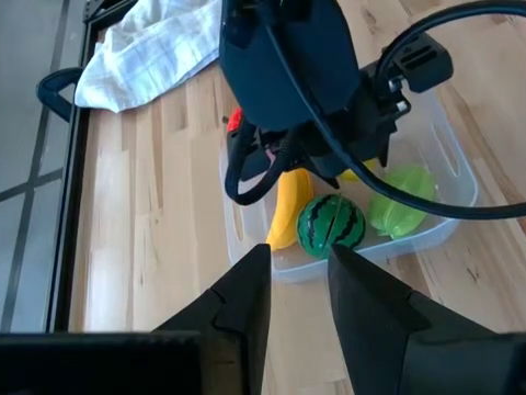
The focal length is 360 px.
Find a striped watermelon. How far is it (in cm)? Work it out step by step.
Pixel: (330, 219)
Edges: (298, 235), (361, 214)
Span in the image = √((361 - 298)² + (235 - 214)²) = 66 px
Physical span ≈ 5.9 cm
Distance = focal length · physical span / span in the image = 360 · 5.9 / 66 = 32.2 cm
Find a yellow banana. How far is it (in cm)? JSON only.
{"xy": [296, 193], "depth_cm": 34.1}
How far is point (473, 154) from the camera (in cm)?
33.9
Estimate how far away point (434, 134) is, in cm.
35.8
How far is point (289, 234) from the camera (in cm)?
34.3
